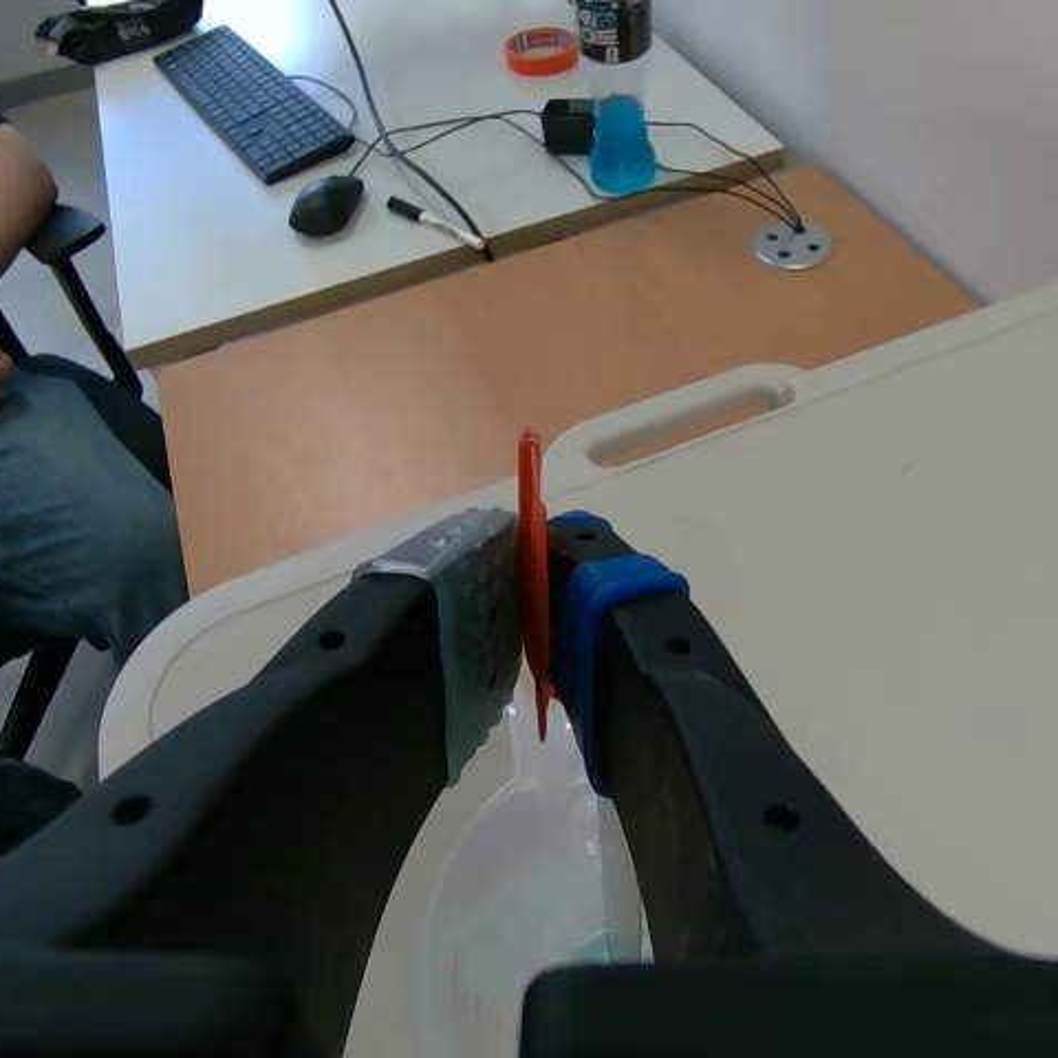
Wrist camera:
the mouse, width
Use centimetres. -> 6.6 cm
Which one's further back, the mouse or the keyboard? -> the keyboard
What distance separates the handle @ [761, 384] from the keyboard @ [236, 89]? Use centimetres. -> 97.9 cm
